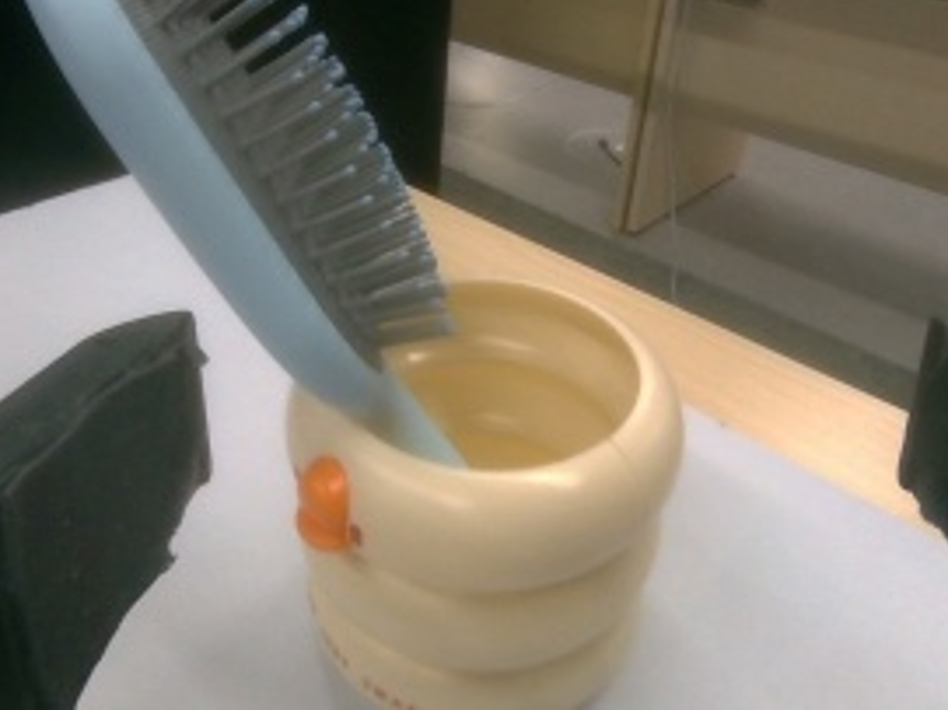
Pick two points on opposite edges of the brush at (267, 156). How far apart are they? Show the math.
Physical size ≈ 4.4 cm
Edge pixels: (167, 219), (357, 101)
Apparent size = √((357 - 167)² + (219 - 101)²) = 224 px
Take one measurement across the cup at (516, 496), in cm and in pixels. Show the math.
Physical size ≈ 8.5 cm
Edge pixels: (299, 496), (666, 496)
Apparent size = 666 - 299 = 367 px
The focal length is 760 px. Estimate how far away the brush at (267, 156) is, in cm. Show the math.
Distance from the camera = focal length · physical size / apparent size = 760 · 4.4 / 224 = 14.9 cm
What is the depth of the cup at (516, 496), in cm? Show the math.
Distance from the camera = focal length · physical size / apparent size = 760 · 8.5 / 367 = 17.6 cm
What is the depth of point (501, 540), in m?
0.16
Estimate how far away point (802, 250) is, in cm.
187.6
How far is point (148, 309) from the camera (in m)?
0.37
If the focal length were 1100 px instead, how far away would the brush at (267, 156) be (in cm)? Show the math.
Distance from the camera = focal length · physical size / apparent size = 1100 · 4.4 / 224 = 21.6 cm
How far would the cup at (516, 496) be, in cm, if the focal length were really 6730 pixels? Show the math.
Distance from the camera = focal length · physical size / apparent size = 6730 · 8.5 / 367 = 155.9 cm
